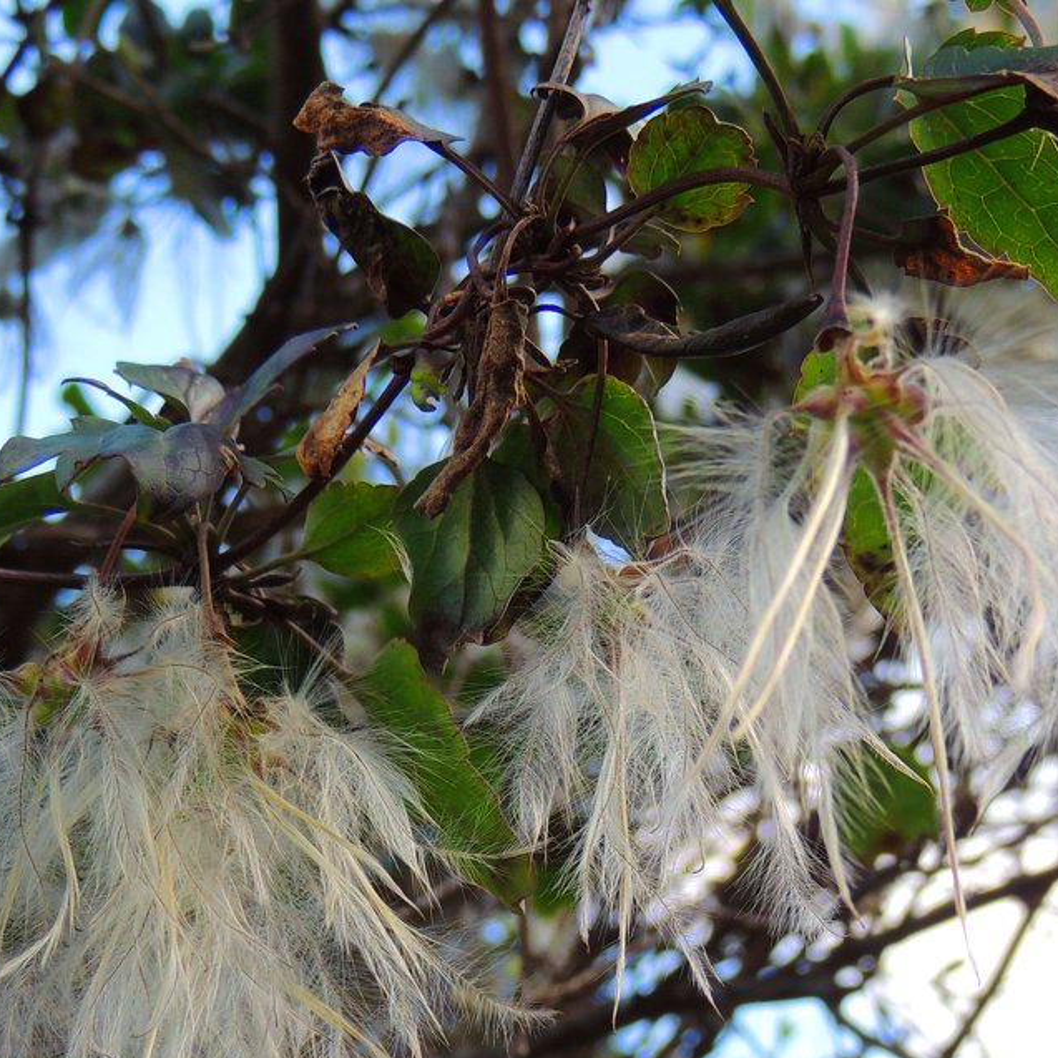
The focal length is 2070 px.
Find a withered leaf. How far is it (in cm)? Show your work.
Pixel: (487, 399)
Endpoints: (437, 515), (524, 299)
Apparent size = √((524 − 437)² + (515 − 299)²) = 233 px
Physical size ≈ 2.3 cm
Distance from the camera = focal length × physical size ÷ apparent size = 2070 × 2.3 ÷ 233 = 20.4 cm
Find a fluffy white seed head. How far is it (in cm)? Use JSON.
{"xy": [1027, 540], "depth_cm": 20.4}
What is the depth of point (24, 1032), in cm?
22.9
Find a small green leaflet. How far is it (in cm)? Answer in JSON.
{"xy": [1012, 185], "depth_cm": 22.2}
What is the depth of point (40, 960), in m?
0.223
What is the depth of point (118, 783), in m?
0.220
